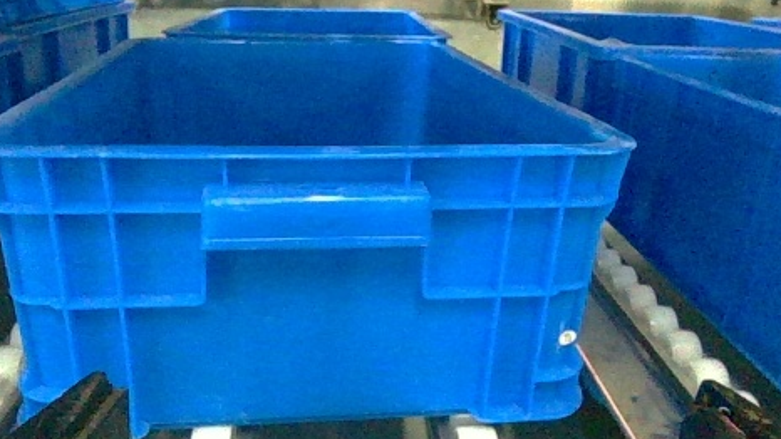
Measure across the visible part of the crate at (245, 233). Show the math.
True size ~ 28.8 cm
Edge pixels: (4, 244), (602, 219)
Apparent size = sqrt((602 - 4)**2 + (244 - 219)**2) = 599 px
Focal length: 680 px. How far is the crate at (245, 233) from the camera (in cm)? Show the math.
Depth = focal length * true size / apparent size = 680 * 28.8 / 599 = 32.7 cm
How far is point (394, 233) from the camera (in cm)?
30.9
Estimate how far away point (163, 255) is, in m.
0.316
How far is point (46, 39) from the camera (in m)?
0.783
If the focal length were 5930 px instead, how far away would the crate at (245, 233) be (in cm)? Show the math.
Depth = focal length * true size / apparent size = 5930 * 28.8 / 599 = 285.1 cm
